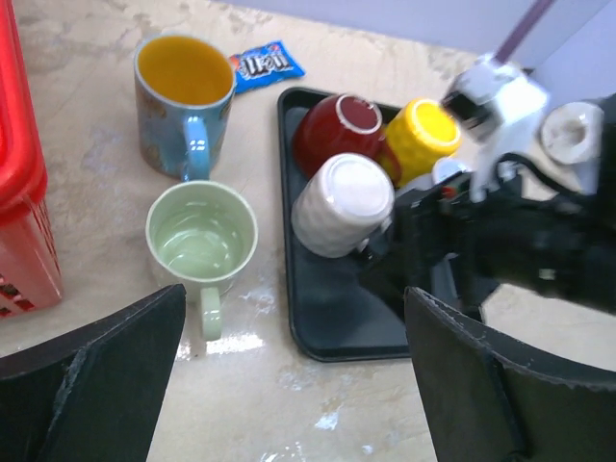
Report the depth value at the pale green ceramic mug near x=201, y=239. (Unit: millimetres) 378 millimetres
Report the depth value at the black plastic tray near x=327, y=313. (Unit: millimetres) 398 millimetres
Report the depth value at the red glazed mug near x=339, y=130. (Unit: millimetres) 410 millimetres
Report the depth value at the spot at x=471, y=133. (Unit: millimetres) 221 millimetres
Report the depth value at the spot at x=479, y=54. (Unit: millimetres) 727 millimetres
Report the depth value at the spot at x=322, y=120. (Unit: millimetres) 421 millimetres
Order the spot at x=167, y=292 and the spot at x=115, y=296 by distance to the camera: which is closest? the spot at x=167, y=292
Depth of the spot at x=532, y=206 from the viewer? (Unit: millimetres) 225 millimetres
